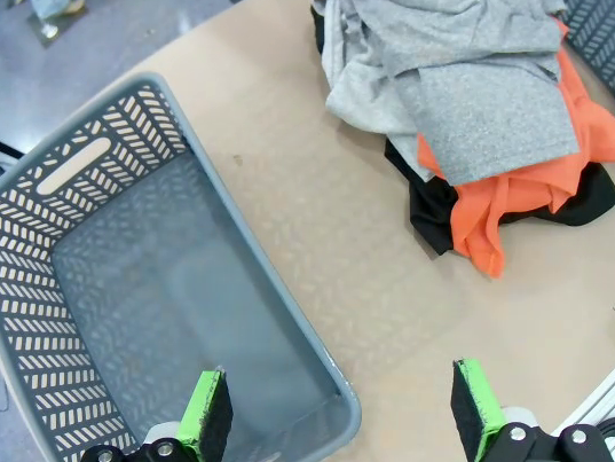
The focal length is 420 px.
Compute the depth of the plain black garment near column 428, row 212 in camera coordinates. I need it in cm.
Roughly 36.1 cm.

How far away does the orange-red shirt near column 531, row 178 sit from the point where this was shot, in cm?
Maybe 30.8 cm.

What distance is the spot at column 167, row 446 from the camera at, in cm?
Maybe 9.1 cm.

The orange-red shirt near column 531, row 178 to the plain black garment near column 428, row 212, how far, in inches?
Looks like 3.8 in.

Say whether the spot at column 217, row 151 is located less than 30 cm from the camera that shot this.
No

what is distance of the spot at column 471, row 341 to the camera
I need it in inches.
13.8 in or so.

